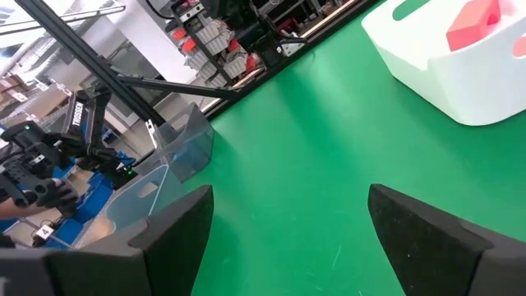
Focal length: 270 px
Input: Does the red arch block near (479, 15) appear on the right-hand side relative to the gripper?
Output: Yes.
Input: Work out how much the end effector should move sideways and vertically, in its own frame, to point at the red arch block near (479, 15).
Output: Right: 20.9 cm / up: 8.9 cm.
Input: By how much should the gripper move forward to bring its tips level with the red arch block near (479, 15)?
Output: ~20.7 cm.
